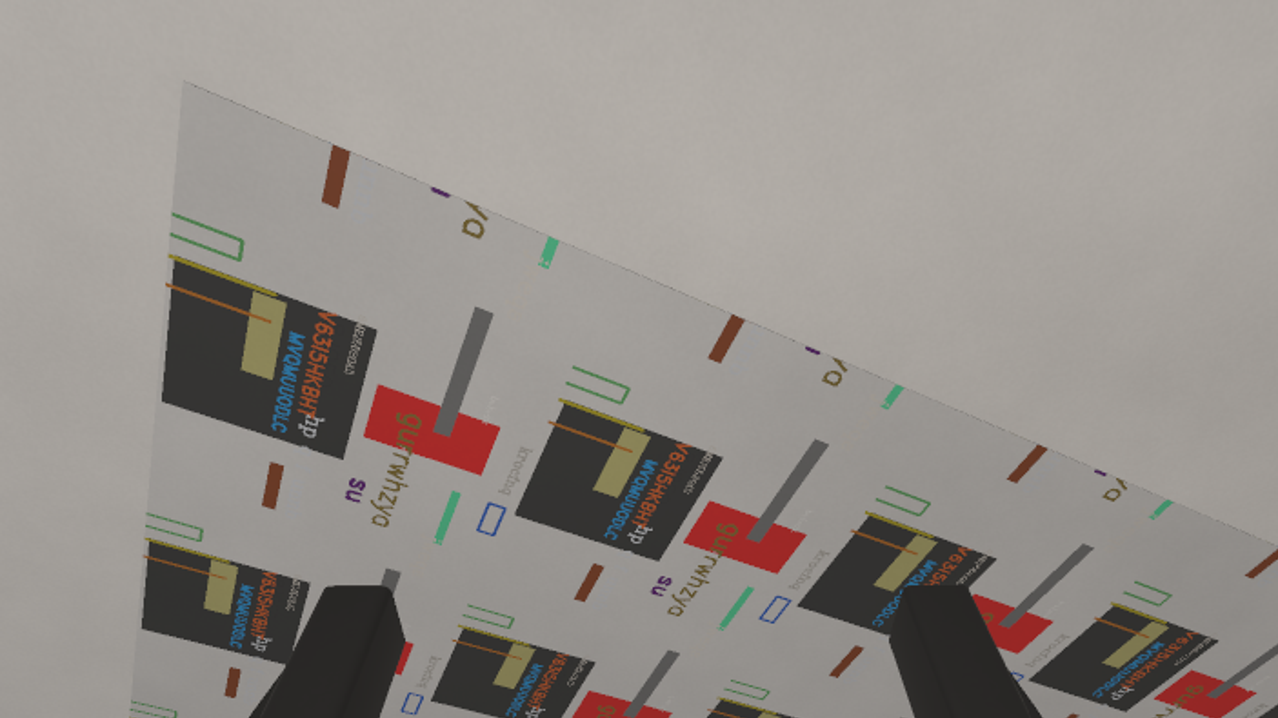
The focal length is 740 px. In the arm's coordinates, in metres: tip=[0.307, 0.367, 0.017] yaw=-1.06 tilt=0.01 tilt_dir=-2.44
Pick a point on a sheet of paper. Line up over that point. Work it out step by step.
Sheet of paper: pixel (649, 549)
Going straight down, the gripper lands at: (649, 402)
Error right in the image: about 0.000 m
Error up in the image: about -0.039 m
Image right, in the arm's axes = (cos(yaw), sin(yaw)) = (cos(-1.06), sin(-1.06)) = (0.489, -0.872)
Image up, in the arm's axes = (-sin(yaw), cos(yaw)) = (0.872, 0.489)
Move = error right * image right + error up * image up = 0.000 * (0.489, -0.872) + (-0.039) * (0.872, 0.489) = (-0.034, -0.019) m
Target = tip + move = (0.307, 0.367) + (-0.034, -0.019) = (0.273, 0.348) m
Length of the move = sqrt((-0.034)^2 + (-0.019)^2) = 0.039 m
Lined up before moving (within 0.02 m)? 0.039 >= 0.02, so no
